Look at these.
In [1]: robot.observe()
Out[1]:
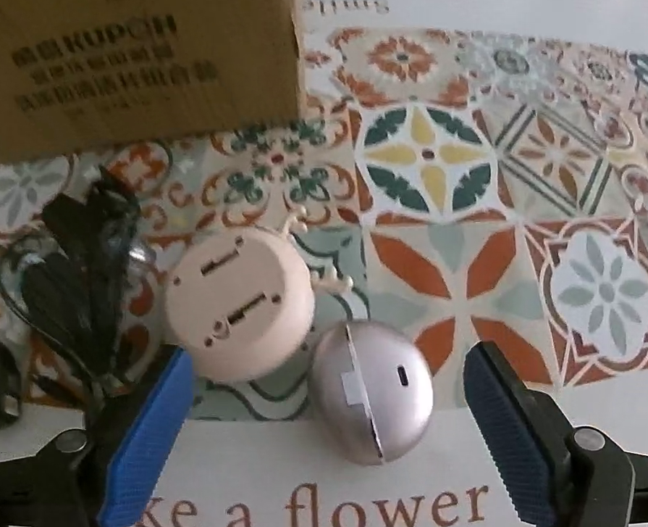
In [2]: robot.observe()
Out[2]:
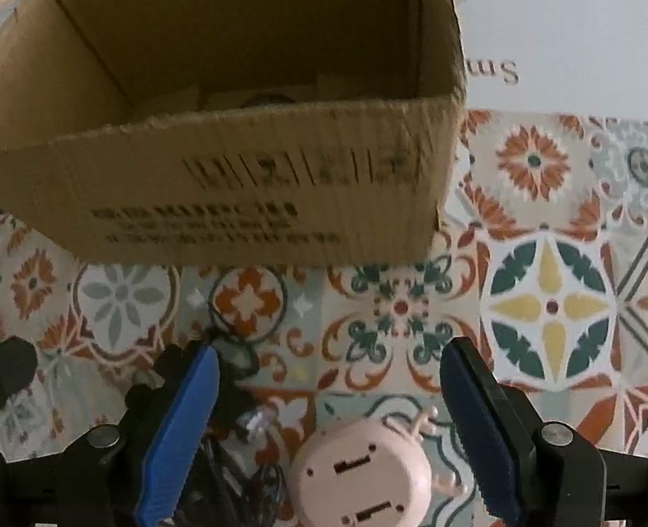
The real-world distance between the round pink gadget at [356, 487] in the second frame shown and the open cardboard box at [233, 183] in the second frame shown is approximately 14.7 cm.
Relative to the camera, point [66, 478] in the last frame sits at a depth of 6.5 cm.
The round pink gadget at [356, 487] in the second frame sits 19.2 cm from the camera.
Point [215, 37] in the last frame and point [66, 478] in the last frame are 27.5 cm apart.
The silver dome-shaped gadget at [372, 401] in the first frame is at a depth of 16.7 cm.
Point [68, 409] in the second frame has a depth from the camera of 26.0 cm.
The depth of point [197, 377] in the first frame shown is 20.3 cm.
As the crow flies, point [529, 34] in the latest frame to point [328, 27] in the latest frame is 18.1 cm.
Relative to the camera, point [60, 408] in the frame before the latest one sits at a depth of 19.2 cm.
